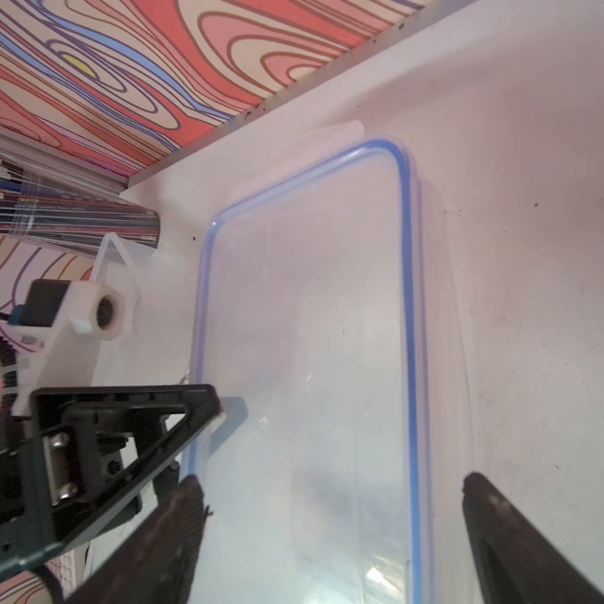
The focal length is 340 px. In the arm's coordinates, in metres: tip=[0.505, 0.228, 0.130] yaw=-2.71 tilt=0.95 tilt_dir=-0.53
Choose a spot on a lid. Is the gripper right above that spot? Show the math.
Lid: at (312, 466)
Where the gripper would land: (468, 450)
Error right in the image ≈ -0.114 m
Error up in the image ≈ -0.021 m
Image right, in the arm's axes = (cos(yaw), sin(yaw)) = (cos(-2.71), sin(-2.71)) = (-0.908, -0.418)
Image up, in the arm's axes = (-sin(yaw), cos(yaw)) = (0.418, -0.908)
Move = error right · image right + error up · image up = -0.114 · (-0.908, -0.418) + (-0.021) · (0.418, -0.908) = (0.095, 0.067) m
Target = tip + move = (0.505, 0.228) + (0.095, 0.067) = (0.600, 0.295) m
Distance to move = √(0.095² + 0.067²) = 0.116 m
Lined up (within 0.02 m)? 0.116 ≥ 0.02, so no
